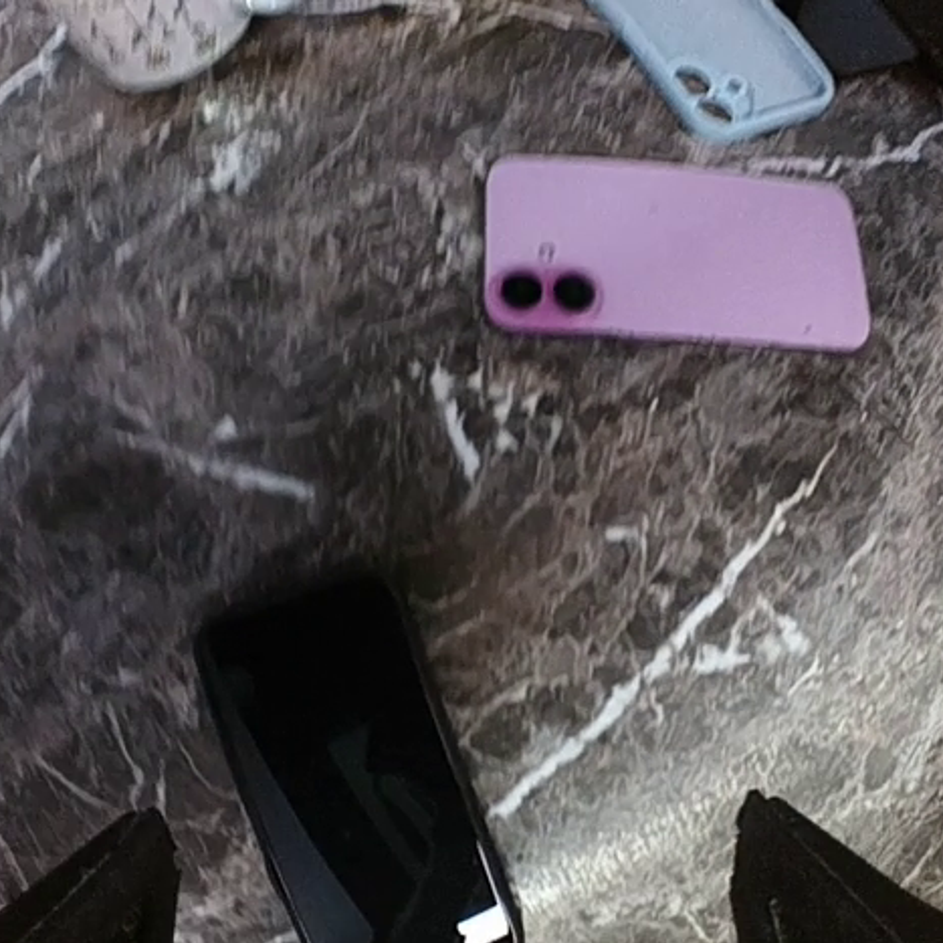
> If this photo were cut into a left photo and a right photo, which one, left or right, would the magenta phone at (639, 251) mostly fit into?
Right
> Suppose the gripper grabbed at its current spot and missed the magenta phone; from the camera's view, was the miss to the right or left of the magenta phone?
Left
